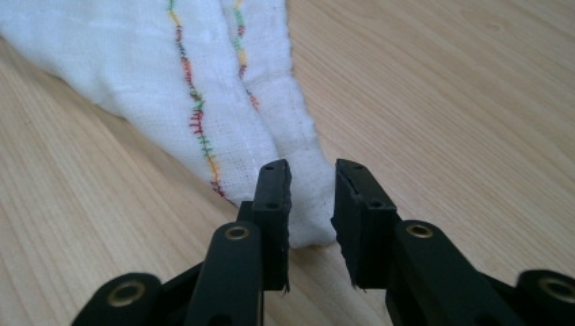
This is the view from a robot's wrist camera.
Which sits in front relative to the camera, the cloth at (x=137, y=69) or the point at (x=468, y=303)?
the point at (x=468, y=303)

So how far is the cloth at (x=137, y=69) from the point at (x=166, y=218), in cm?
around 7.4 centimetres

camera distance: the point at (x=166, y=218) less than the point at (x=399, y=118)?
yes

